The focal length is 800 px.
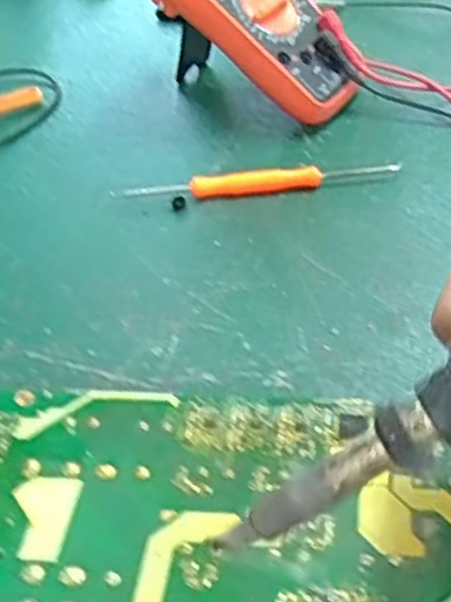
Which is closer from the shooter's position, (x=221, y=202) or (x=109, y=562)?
(x=109, y=562)

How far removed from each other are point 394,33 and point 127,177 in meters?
0.291

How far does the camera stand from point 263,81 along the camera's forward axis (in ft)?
1.722

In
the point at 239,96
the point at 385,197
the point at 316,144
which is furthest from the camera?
the point at 239,96

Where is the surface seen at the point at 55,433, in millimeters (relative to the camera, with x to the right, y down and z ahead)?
(-68, 53, 335)

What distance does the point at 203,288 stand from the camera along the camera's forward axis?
1.425ft

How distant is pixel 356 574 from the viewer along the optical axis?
27.3 cm

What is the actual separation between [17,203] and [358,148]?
221mm

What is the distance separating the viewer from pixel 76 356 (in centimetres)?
41.2

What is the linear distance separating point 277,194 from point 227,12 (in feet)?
0.424

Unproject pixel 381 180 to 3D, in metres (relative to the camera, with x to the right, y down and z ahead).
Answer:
(0.095, -0.074, 0.482)

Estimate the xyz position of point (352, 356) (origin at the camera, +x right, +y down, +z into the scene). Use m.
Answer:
(0.061, 0.026, 0.386)

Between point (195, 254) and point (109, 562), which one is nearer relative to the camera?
point (109, 562)

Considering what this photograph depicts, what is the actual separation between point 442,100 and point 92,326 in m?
0.279

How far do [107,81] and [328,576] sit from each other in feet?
1.472

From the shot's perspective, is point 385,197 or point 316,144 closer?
point 385,197

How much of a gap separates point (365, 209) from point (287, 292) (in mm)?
84

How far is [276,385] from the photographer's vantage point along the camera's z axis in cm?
38.1

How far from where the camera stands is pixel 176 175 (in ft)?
1.686

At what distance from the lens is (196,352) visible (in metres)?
0.402

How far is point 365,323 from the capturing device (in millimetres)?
399

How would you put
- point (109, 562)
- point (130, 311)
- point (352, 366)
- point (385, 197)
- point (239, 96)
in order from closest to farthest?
point (109, 562), point (352, 366), point (130, 311), point (385, 197), point (239, 96)

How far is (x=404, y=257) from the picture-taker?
1.419 feet
